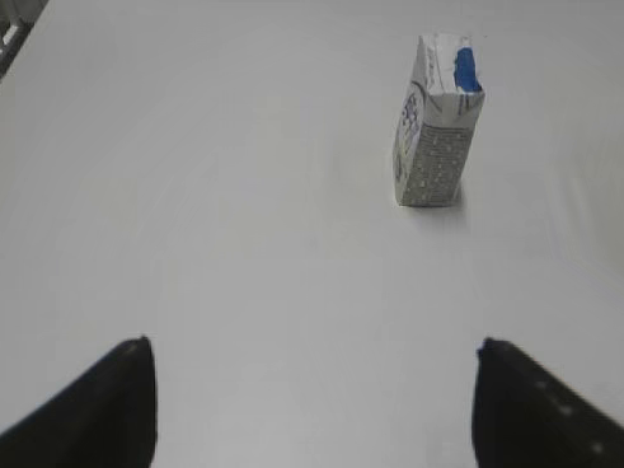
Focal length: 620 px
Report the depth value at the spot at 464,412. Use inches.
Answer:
approx. 14.2 inches
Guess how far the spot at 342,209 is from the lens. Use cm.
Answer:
approx. 45.7 centimetres
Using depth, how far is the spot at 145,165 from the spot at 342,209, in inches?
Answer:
approx. 6.1 inches
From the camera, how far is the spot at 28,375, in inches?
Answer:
approx. 14.3 inches
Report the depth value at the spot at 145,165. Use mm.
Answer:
approx. 476 millimetres
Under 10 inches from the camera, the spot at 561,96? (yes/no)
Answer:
no
